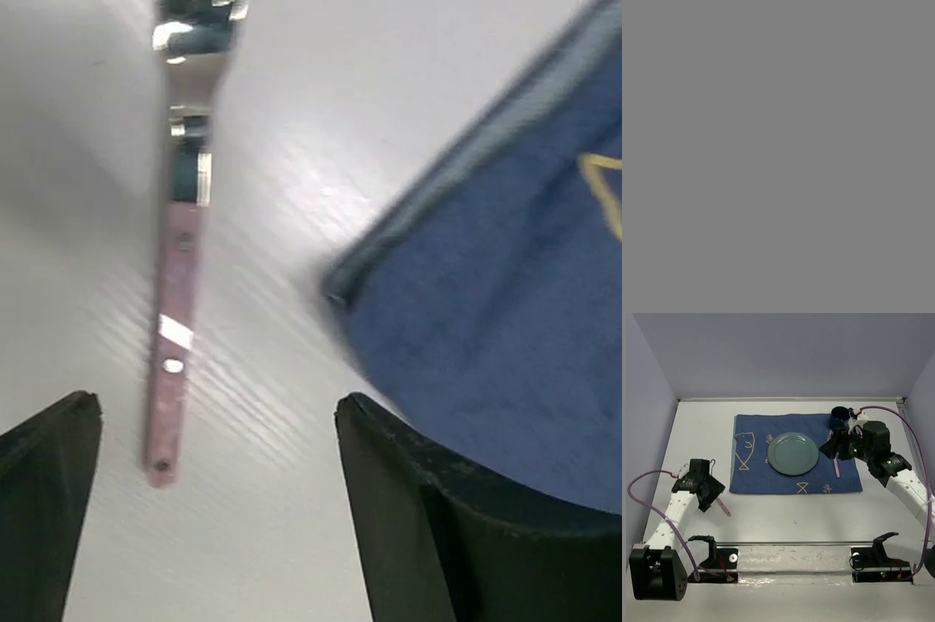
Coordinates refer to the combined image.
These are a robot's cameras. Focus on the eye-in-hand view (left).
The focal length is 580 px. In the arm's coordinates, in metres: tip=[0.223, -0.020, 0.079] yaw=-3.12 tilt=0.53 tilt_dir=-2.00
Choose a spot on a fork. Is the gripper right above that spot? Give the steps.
Fork: pixel (180, 259)
Spot straight below the gripper: (180, 317)
Gap right in the picture ≈ 0.001 m
Gap up in the picture ≈ 0.022 m
Picture right, in the arm's axes = (cos(yaw), sin(yaw)) = (cos(-3.12), sin(-3.12)) = (-1.000, -0.022)
Picture up, in the arm's axes = (-sin(yaw), cos(yaw)) = (0.022, -1.000)
Move = gap right · picture right + gap up · picture up = 0.001 · (-1.000, -0.022) + 0.022 · (0.022, -1.000) = (-0.001, -0.022) m
Goal = tip + move = (0.223, -0.020) + (-0.001, -0.022) = (0.222, -0.042) m
Distance to move = √((-0.001)² + (-0.022)²) = 0.022 m
Lined up (within 0.02 m)? 0.022 ≥ 0.02, so no
